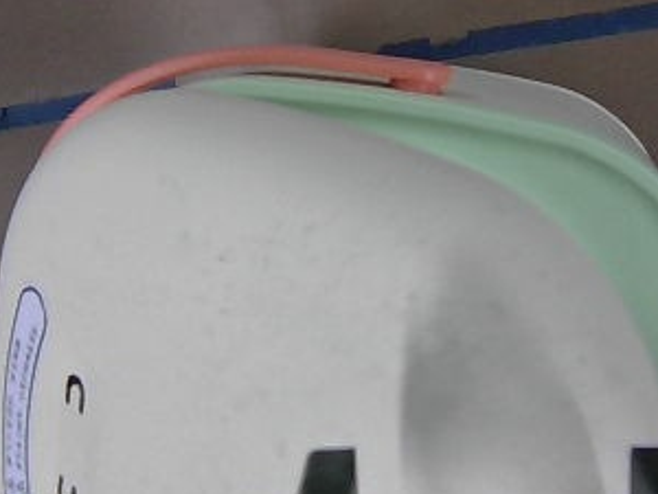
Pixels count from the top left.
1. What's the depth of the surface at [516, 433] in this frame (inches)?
6.9
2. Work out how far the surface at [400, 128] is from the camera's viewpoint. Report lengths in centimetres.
24.0
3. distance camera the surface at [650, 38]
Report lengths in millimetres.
385
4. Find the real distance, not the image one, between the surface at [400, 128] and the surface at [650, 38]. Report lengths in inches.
7.5
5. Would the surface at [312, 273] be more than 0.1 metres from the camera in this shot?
Yes.
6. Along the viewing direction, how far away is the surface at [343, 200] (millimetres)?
200
